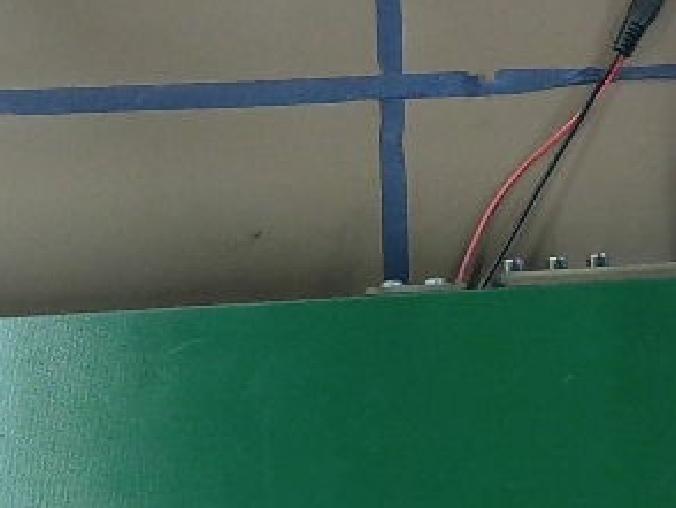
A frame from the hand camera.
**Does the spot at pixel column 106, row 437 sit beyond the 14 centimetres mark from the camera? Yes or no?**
Yes.

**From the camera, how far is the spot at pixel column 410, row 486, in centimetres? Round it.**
35 centimetres.

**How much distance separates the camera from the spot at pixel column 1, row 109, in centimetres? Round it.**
44 centimetres.

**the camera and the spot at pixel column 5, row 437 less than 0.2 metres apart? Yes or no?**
No.

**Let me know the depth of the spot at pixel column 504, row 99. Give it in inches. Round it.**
17 inches.

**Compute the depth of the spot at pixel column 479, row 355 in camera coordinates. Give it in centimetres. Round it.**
35 centimetres.

